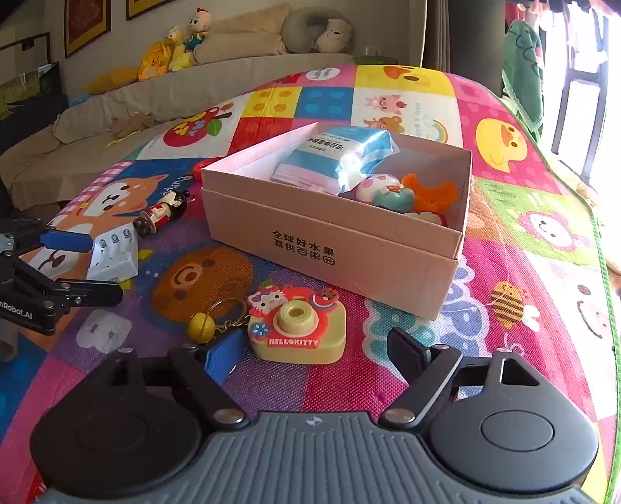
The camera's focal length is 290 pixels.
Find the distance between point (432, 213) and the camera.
Roughly 0.237 m.
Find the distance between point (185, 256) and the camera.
Roughly 0.237 m.
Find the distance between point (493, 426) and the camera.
Roughly 0.047 m.
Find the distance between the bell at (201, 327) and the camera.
Roughly 0.159 m.
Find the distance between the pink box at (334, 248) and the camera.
Roughly 0.182 m.
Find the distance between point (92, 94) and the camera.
Roughly 1.267 m.
